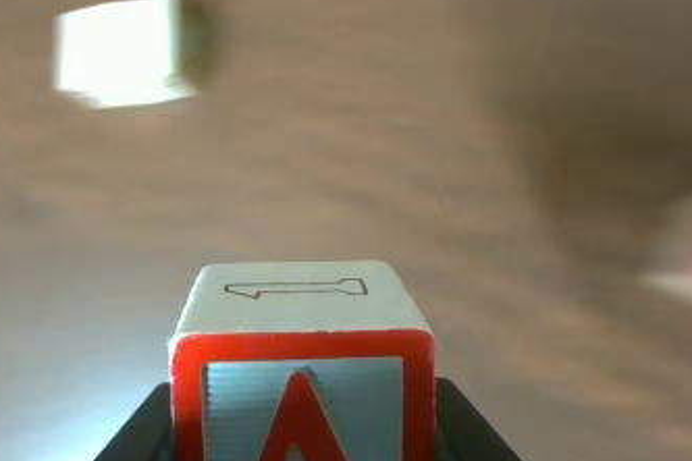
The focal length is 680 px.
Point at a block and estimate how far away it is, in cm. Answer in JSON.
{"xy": [304, 341], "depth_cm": 7.3}
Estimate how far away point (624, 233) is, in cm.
22.7
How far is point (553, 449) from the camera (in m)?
0.220
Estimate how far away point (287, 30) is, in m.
0.260
